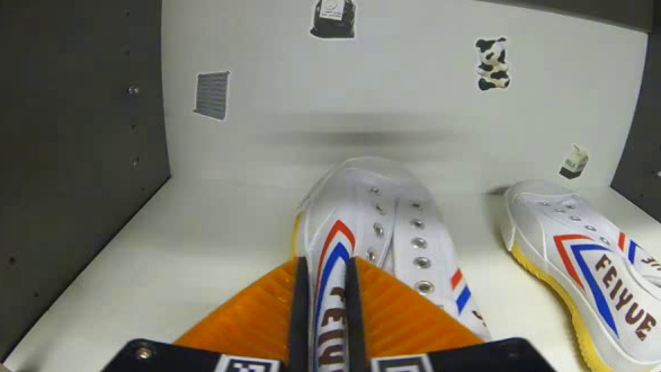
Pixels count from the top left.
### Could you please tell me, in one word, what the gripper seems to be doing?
Grasping

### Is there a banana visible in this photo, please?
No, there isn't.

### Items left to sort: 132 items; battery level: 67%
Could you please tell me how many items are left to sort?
There are 132 items left to sort.

### Can you tell how far the pale shelf located at (170, 256) is from the camera?
~0.234 meters.

### Is the surface at (19, 93) farther from the camera than the surface at (506, 272)?
No.

### Along the optical axis, what's the offset from the surface at (248, 324) to the surface at (34, 196)?
~0.039 meters.

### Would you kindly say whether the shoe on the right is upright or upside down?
It's upright.

